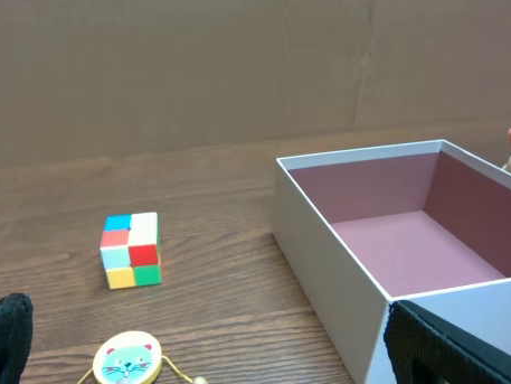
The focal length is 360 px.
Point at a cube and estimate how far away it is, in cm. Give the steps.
Pixel: (129, 239)
Opposite edges: (127, 214), (132, 285)
Span in pixels = √((132 − 127)² + (285 − 214)²) = 71 px
True span ≈ 6.7 cm
Distance = focal length × true span ÷ span in pixels = 360 × 6.7 ÷ 71 = 34.0 cm
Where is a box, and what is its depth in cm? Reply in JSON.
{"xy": [407, 223], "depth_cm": 41.1}
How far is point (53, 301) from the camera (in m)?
0.33
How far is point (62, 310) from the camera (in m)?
0.32
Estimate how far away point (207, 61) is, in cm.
55.7
